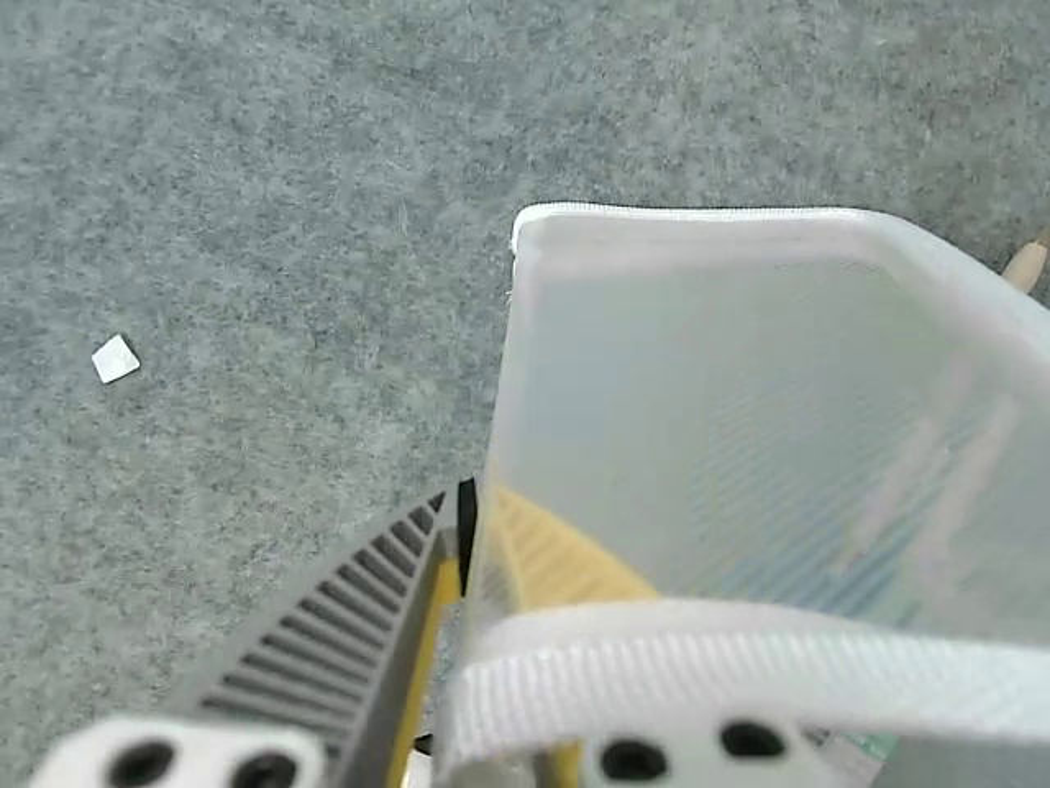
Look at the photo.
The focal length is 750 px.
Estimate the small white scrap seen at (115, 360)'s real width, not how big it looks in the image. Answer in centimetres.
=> 1.4 centimetres
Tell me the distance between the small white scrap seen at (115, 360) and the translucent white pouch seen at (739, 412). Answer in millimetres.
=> 203 millimetres
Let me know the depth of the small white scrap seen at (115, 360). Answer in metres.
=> 0.255 metres
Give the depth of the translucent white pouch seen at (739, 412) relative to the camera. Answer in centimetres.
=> 19.4 centimetres
